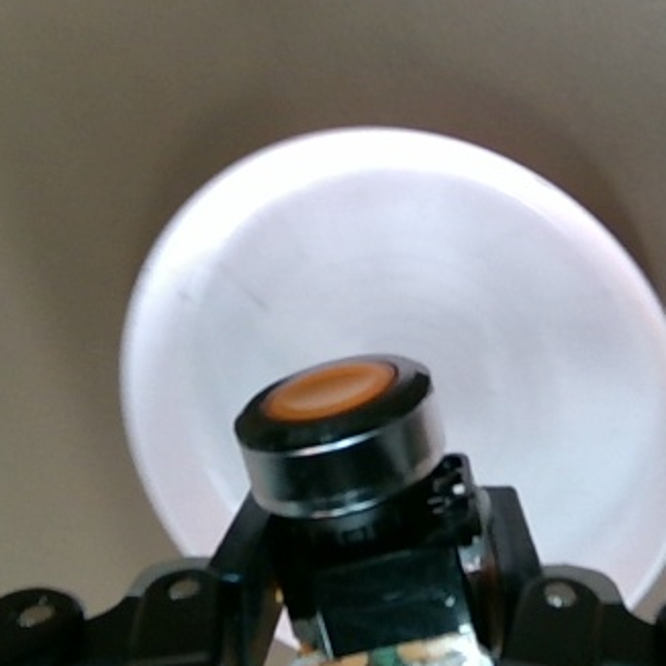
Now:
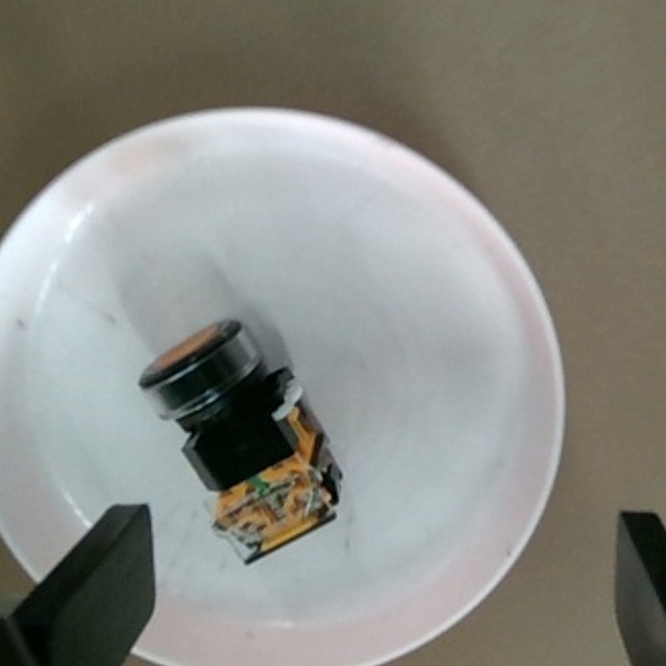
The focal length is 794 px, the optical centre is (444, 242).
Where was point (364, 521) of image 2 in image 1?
hidden
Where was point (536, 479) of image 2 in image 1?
[655, 551]
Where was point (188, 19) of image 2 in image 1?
[372, 25]
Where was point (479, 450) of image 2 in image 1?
[600, 506]
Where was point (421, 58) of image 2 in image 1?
[604, 91]
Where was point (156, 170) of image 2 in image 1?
[321, 173]
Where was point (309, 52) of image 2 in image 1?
[487, 71]
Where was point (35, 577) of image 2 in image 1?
[170, 527]
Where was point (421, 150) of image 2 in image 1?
[590, 187]
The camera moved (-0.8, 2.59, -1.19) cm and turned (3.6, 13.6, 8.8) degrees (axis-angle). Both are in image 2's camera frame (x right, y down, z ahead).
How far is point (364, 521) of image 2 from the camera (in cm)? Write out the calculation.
Match in image 1: hidden, so can't triangulate
Depth by eye ~ 26.2 cm
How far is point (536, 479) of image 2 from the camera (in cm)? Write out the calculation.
Match in image 1: (655, 551)
Lens distortion: small
Without the rotation = (655, 551) rotated by (-3.6, -13.6, -8.8) degrees = (513, 574)
Parallax in y = 574 - 479 = 95 px
Pixels from centre = 574 - 242 = 332 px
Depth = (focal length * move down - pixels from centre * move ahead) / parallax = (794 * 2.59 - 332 * (-1.19)) / 95 = (2056.46 - (-395.08)) / 95 = 2451.54 / 95 = 25.8 cm
